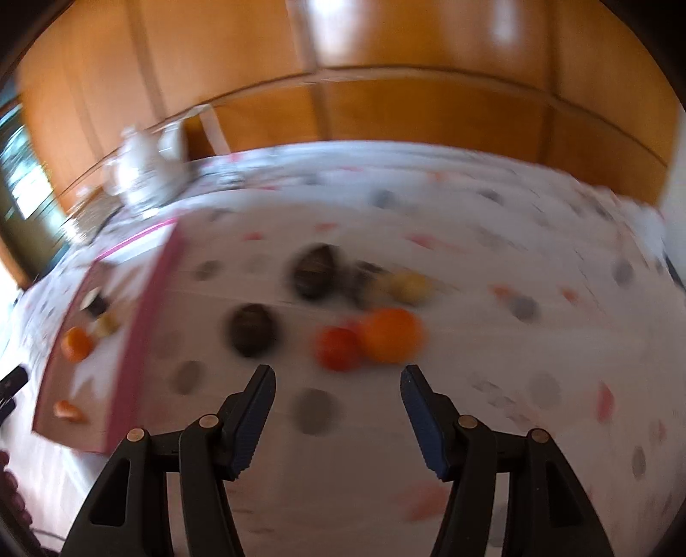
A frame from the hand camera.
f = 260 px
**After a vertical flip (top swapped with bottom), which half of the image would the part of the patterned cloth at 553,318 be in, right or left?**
right

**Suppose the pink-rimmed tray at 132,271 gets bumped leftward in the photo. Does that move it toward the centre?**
no

